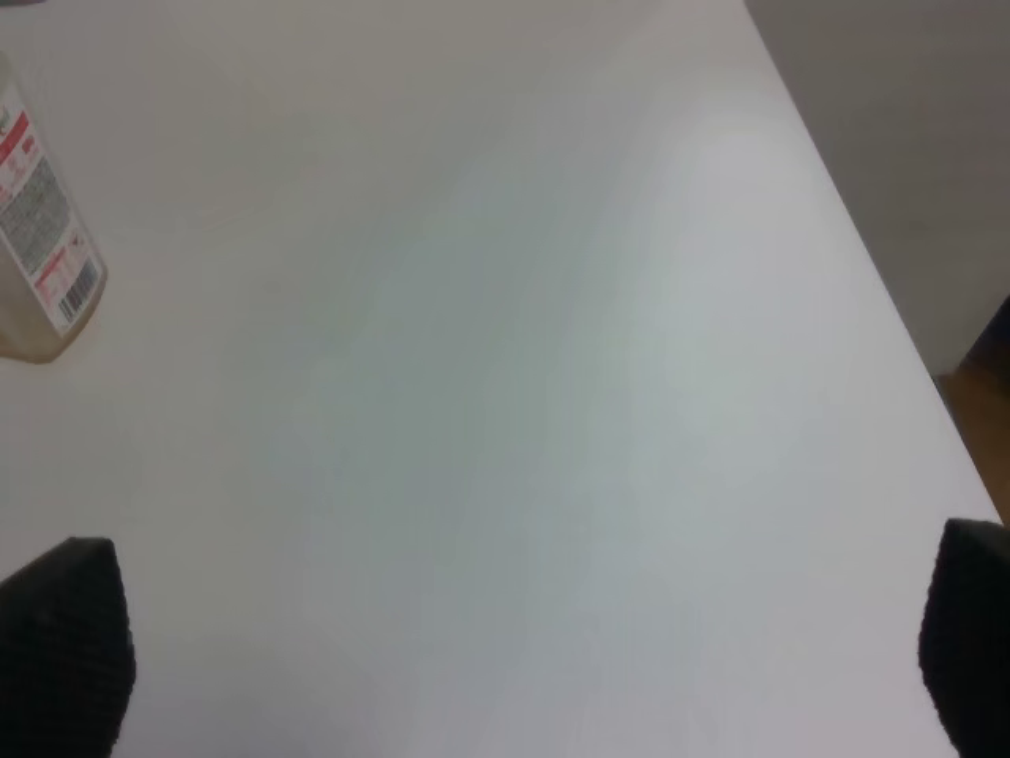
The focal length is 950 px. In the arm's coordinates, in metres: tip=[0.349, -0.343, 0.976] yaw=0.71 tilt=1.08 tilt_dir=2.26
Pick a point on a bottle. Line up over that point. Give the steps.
Bottle: at (41, 237)
Going straight down, the gripper lands: below the picture
Offset right in the picture ≈ -0.183 m
Offset up in the picture ≈ 0.240 m
Picture right, in the arm's axes = (cos(yaw), sin(yaw)) = (cos(0.71), sin(0.71)) = (0.758, 0.652)
Picture up, in the arm's axes = (-sin(yaw), cos(yaw)) = (-0.652, 0.758)
Move = offset right · picture right + offset up · picture up = -0.183 · (0.758, 0.652) + 0.240 · (-0.652, 0.758) = (-0.295, 0.063) m
Target = tip + move = (0.349, -0.343) + (-0.295, 0.063) = (0.054, -0.280) m
Length of the move = √((-0.295)² + 0.063²) = 0.302 m
Lined up before the move (within 0.02 m)? 0.302 ≥ 0.02, so no
